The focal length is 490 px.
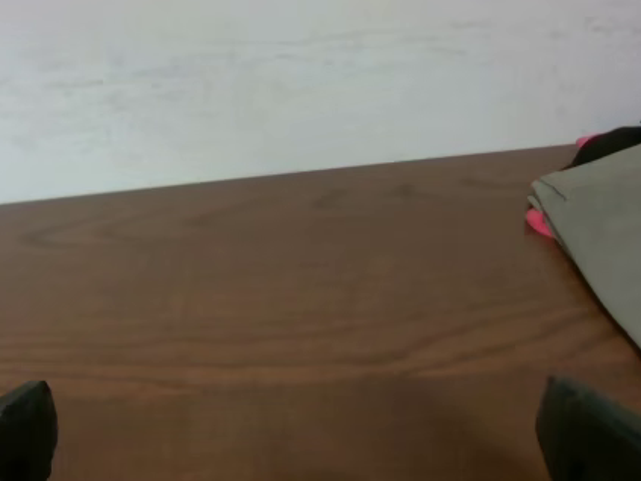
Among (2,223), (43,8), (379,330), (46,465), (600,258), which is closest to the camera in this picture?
(46,465)

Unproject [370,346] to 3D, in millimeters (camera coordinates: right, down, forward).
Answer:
(34, 74, 345)

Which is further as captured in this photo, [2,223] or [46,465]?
[2,223]

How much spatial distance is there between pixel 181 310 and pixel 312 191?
223 millimetres

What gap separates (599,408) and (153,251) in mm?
451

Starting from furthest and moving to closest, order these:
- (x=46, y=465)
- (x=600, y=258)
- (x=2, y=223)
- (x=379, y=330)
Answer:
(x=2, y=223), (x=600, y=258), (x=379, y=330), (x=46, y=465)

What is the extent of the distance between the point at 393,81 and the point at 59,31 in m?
0.365

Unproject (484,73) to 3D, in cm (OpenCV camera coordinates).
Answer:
(18.1, -18.5, 55.4)

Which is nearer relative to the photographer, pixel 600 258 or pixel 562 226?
pixel 600 258

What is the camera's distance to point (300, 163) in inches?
23.55

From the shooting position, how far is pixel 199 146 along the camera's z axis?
0.583m

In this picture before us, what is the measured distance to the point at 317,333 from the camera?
14.18 inches

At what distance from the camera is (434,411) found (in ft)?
0.964

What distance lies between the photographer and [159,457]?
0.280 metres

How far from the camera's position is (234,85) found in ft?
1.786

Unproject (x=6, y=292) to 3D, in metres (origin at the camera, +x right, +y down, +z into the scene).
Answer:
(-0.293, 0.048, 0.440)

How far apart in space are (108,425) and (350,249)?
0.246m

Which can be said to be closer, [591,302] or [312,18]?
[591,302]

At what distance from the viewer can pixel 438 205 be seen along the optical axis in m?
0.508

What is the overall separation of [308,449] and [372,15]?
1.401ft

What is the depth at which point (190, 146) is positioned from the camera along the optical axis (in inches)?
22.92

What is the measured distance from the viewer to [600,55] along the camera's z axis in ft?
1.814

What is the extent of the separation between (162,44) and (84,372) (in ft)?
1.155
